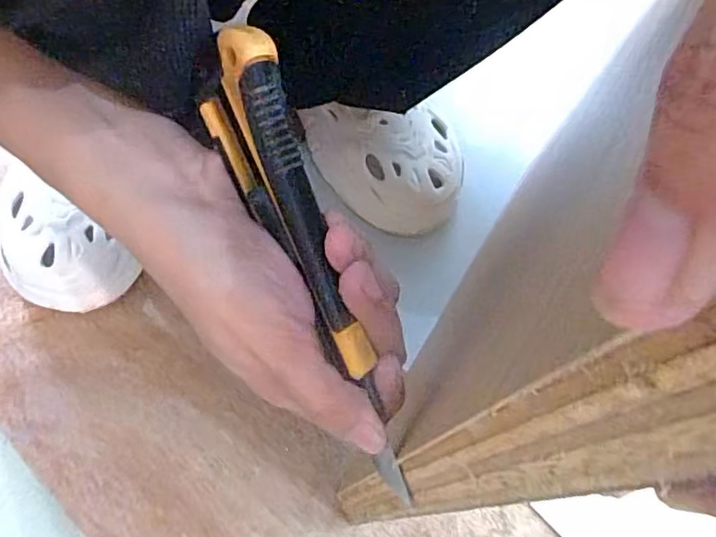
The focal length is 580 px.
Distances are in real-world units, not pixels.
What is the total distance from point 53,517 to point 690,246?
16.51 inches

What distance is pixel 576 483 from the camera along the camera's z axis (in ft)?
0.376

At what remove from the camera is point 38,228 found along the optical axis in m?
0.380

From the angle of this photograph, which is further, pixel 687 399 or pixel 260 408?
pixel 260 408

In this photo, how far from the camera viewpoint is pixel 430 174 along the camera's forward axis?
1.500 ft

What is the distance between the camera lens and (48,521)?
1.205ft

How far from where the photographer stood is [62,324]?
1.330 feet

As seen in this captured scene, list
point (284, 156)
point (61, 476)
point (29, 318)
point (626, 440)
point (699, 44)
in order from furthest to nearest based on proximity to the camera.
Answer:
point (29, 318), point (61, 476), point (284, 156), point (626, 440), point (699, 44)

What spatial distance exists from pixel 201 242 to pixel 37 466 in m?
0.274

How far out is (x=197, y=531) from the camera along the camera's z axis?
0.365 metres

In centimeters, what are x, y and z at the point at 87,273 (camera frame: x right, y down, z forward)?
(-18.7, 0.3, 38.3)

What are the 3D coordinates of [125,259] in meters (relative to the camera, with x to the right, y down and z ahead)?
(-0.171, -0.007, 0.409)

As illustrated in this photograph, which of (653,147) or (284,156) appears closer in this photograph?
(653,147)

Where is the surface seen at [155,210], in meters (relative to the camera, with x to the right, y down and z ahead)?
(-0.071, -0.020, 0.196)

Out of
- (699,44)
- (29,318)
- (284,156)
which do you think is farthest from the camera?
(29,318)

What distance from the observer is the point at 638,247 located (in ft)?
0.239

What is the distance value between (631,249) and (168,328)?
0.388 m

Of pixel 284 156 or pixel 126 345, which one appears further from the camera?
pixel 126 345

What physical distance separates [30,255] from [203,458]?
7.17 inches

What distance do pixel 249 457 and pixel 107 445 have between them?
0.314ft

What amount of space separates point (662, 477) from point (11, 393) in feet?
1.344

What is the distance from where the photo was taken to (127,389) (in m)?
0.394

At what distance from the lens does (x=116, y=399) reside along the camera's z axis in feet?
1.280
